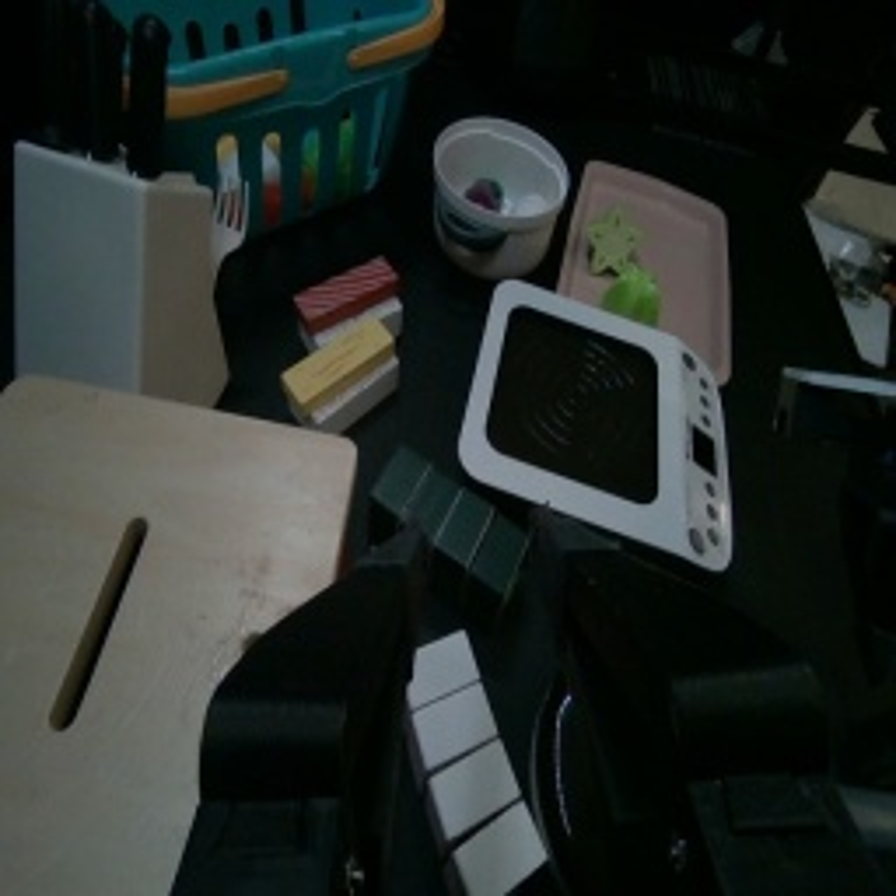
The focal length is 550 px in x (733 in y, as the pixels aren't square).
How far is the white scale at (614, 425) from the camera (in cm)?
38.5
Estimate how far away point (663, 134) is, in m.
0.667
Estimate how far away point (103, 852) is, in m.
0.165
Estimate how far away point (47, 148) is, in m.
0.287
